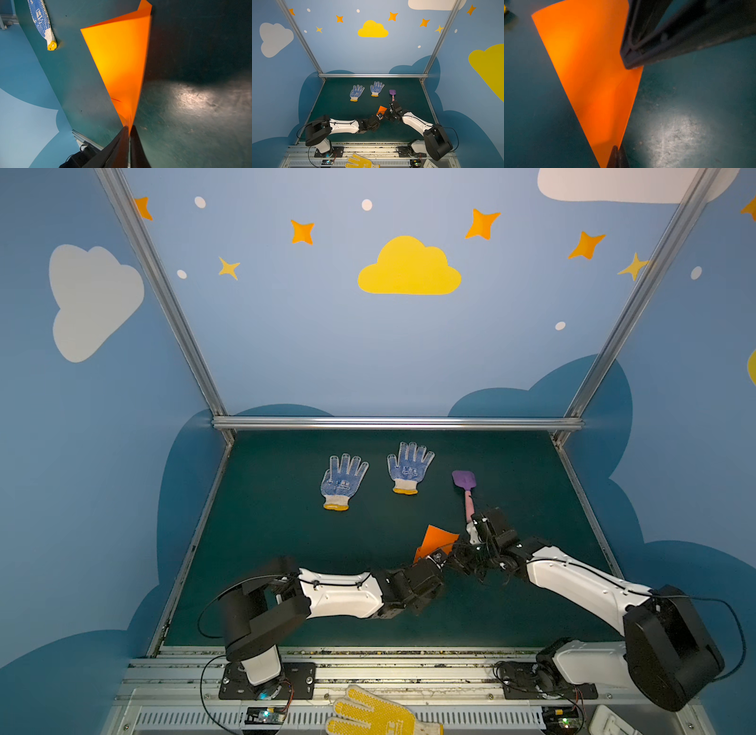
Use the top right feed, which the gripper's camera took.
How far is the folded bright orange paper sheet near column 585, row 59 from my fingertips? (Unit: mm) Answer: 110 millimeters
